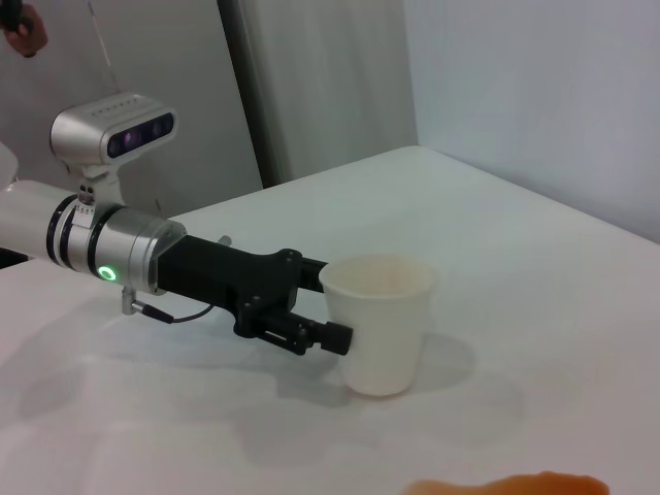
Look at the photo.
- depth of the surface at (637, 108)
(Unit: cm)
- Somewhere near 55.3 cm.
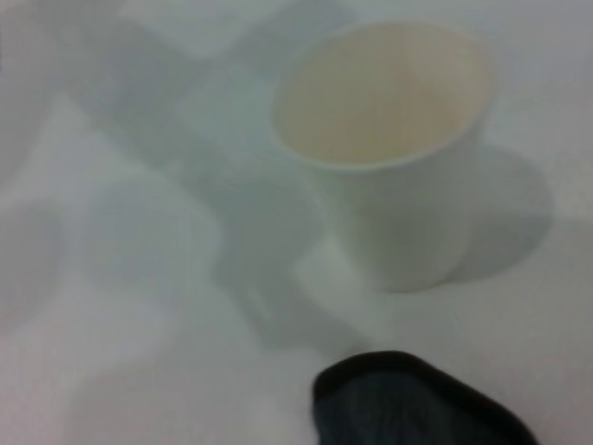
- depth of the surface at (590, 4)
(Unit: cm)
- Somewhere near 36.0 cm.
